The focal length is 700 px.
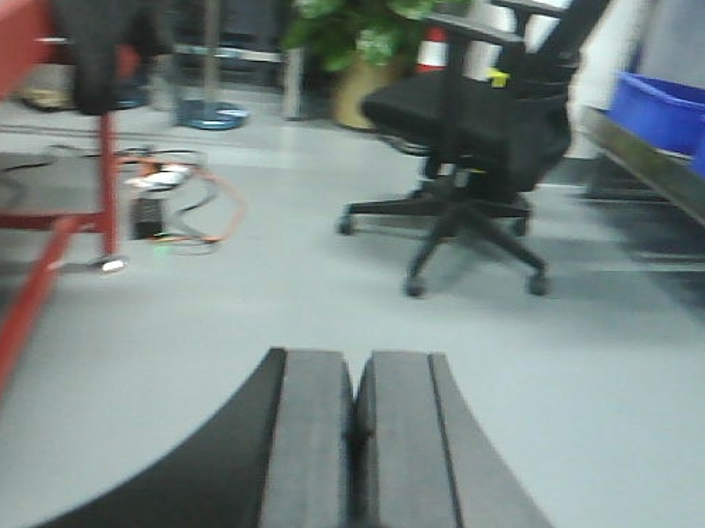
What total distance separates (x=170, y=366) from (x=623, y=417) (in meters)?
1.005

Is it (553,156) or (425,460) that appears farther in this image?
(553,156)

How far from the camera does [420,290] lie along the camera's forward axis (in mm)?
1921

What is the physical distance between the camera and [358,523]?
8.1 cm

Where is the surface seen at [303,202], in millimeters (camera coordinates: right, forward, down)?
(-169, 2384, -212)

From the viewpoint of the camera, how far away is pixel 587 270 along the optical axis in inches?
89.11

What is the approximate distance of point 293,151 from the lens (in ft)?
9.352

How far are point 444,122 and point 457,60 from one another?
16.4cm

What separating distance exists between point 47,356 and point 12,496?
0.383 meters

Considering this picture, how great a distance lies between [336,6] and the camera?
2.802 m

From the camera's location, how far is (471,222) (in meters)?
2.167

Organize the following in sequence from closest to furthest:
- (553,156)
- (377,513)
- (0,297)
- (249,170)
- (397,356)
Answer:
(377,513), (397,356), (0,297), (553,156), (249,170)

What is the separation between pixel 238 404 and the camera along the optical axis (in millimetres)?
105

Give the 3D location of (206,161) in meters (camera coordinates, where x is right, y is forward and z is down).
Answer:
(-0.546, 2.605, -0.386)

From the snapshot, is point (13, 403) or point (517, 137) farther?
point (517, 137)

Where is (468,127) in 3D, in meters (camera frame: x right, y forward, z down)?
(0.312, 1.873, -0.368)

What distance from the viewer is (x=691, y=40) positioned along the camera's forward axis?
8.864 feet

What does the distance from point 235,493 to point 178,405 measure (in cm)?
136.1

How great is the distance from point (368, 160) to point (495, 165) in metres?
1.021

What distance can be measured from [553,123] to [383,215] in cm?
65.8

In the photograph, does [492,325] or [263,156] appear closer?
[492,325]

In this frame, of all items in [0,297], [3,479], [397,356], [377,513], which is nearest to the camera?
[377,513]

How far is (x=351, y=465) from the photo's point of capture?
0.097 metres
